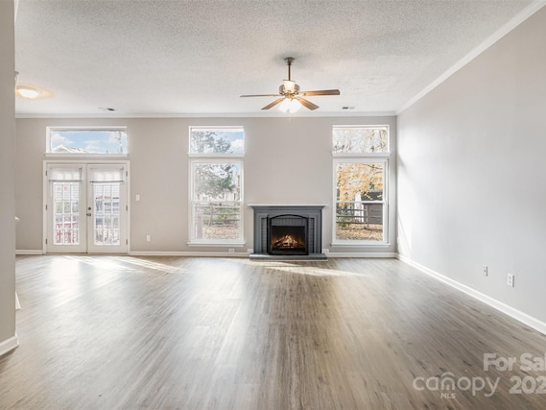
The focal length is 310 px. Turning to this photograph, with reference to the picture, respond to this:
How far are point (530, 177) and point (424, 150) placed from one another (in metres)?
2.36

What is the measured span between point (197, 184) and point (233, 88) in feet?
7.98

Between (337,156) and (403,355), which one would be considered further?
(337,156)

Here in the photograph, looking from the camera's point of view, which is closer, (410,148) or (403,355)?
(403,355)

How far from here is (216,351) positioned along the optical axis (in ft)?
7.82

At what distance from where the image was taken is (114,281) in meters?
4.54

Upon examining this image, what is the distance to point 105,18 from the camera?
3.22m

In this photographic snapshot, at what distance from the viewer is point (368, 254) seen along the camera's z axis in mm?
6570

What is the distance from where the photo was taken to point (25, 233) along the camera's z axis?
22.5ft

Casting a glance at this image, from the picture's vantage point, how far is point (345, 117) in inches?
261

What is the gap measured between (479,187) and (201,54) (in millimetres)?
3787

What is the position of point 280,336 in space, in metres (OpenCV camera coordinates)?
(0.07, 1.11, 2.66)

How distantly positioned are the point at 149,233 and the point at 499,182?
20.4 feet

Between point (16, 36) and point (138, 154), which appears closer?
point (16, 36)

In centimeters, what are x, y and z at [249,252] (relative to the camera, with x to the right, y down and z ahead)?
(-51, 100, 670)

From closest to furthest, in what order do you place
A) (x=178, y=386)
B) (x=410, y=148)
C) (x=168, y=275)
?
(x=178, y=386)
(x=168, y=275)
(x=410, y=148)

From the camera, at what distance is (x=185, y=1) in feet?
9.57

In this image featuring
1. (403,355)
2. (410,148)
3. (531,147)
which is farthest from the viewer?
(410,148)

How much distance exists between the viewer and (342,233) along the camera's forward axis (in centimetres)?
670

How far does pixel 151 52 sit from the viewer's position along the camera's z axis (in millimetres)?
3918

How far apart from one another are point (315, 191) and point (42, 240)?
596 cm

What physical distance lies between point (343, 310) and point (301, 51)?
3067 millimetres

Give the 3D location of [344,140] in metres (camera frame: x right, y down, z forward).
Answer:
(1.52, -1.37, 6.72)
